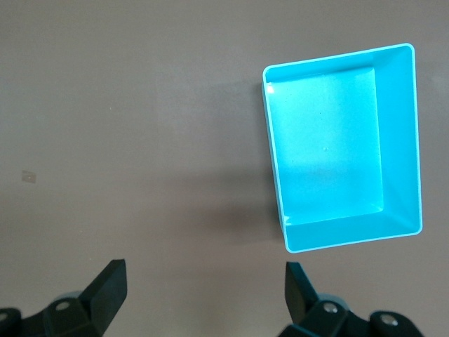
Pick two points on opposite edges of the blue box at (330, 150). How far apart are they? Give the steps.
Physical span ≈ 24.5 cm
Endpoints: (272, 159), (418, 139)
Apparent span = √((418 − 272)² + (159 − 139)²) = 147 px
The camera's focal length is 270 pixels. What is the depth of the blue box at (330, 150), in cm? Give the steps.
Distance = focal length × physical span ÷ apparent span = 270 × 24.5 ÷ 147 = 45.0 cm
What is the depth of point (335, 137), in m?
0.543
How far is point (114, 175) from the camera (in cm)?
56.0
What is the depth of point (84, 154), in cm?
55.4
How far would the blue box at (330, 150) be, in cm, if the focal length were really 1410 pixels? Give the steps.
Distance = focal length × physical span ÷ apparent span = 1410 × 24.5 ÷ 147 = 235.0 cm
